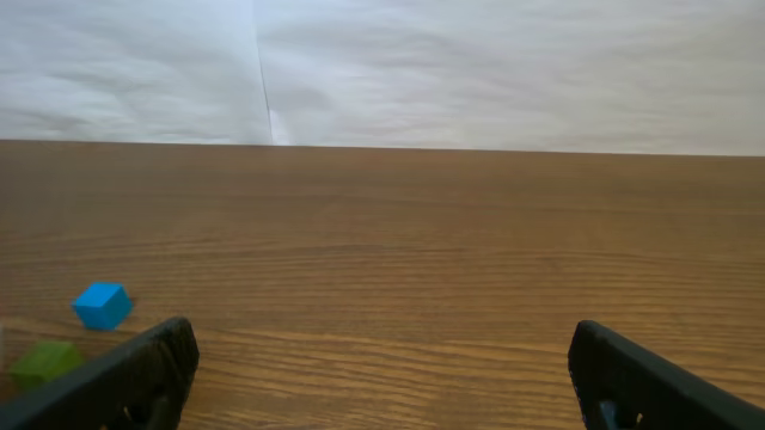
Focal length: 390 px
Question: Say right or left: where is the green cube located at (x=54, y=357) relative to the gripper jaws in the photo?
Answer: left

Question: Is the robot's gripper left of the small blue plastic cube located at (x=102, y=306) in this frame? True or false?
Answer: false

Question: If the camera-carrying gripper advances 6 cm, do the fingertips travel past the point even with the green cube located at (x=54, y=357)? True or false?
Answer: false

